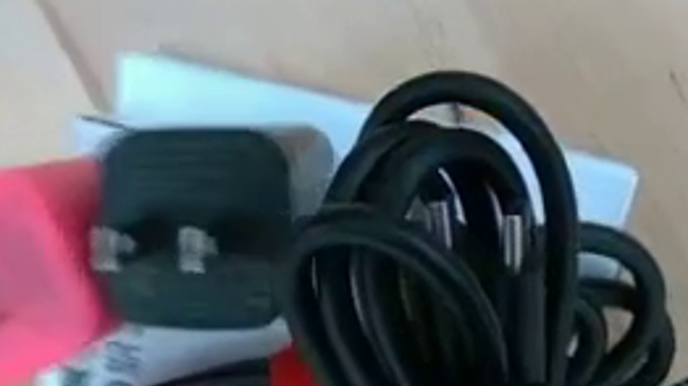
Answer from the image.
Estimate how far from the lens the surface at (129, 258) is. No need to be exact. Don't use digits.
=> fourteen centimetres
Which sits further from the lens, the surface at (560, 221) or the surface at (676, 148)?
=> the surface at (676, 148)
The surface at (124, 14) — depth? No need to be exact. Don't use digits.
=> twenty-one centimetres
